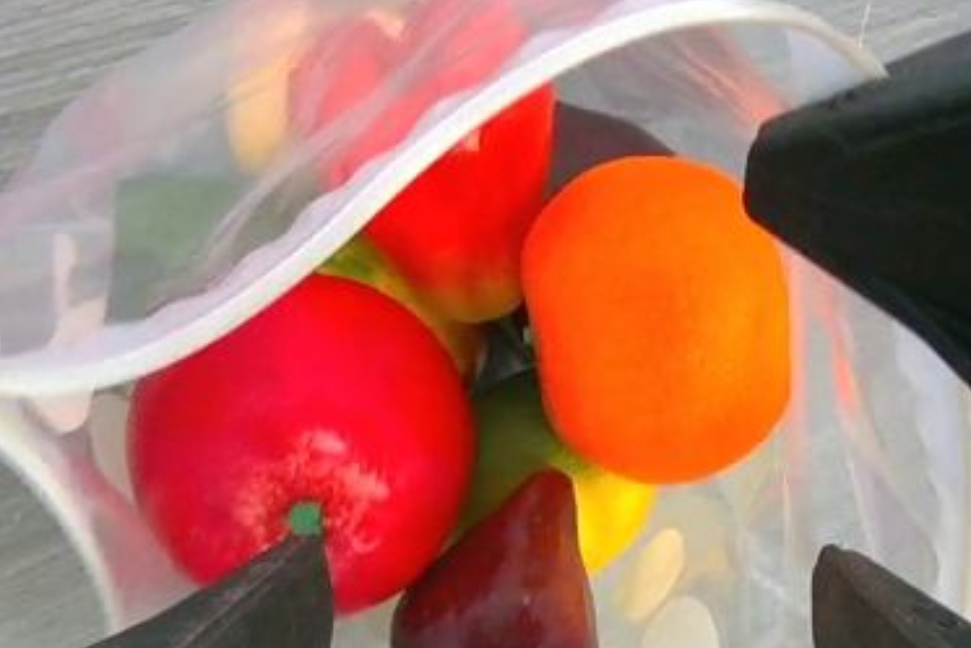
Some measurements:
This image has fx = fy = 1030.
To put the orange toy dead centre, is aiming the camera a bit more to the left the correct fix?
1. no
2. yes
1. no
Suppose a camera move to centre the orange toy is too large. Which side of centre will the orange toy end up on, right or left?
1. right
2. left
2. left
Reading the picture downward from its upper edge, which comes last, the orange toy or the yellow fruit located at x=516, y=435?
1. the orange toy
2. the yellow fruit
2. the yellow fruit
